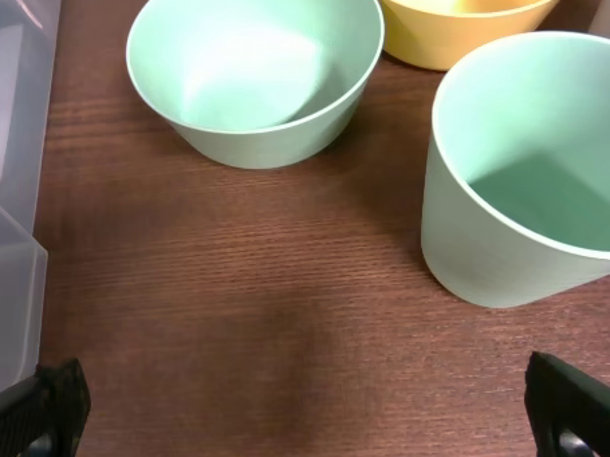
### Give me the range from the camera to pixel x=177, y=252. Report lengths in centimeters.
approximately 20.4 centimeters

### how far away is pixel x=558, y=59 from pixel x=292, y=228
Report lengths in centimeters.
approximately 12.2 centimeters

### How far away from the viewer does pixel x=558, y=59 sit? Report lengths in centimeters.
approximately 14.0 centimeters

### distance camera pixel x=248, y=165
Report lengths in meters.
approximately 0.212 meters

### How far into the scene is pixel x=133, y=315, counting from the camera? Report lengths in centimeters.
approximately 19.2 centimeters

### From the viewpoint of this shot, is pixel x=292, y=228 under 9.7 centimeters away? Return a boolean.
false

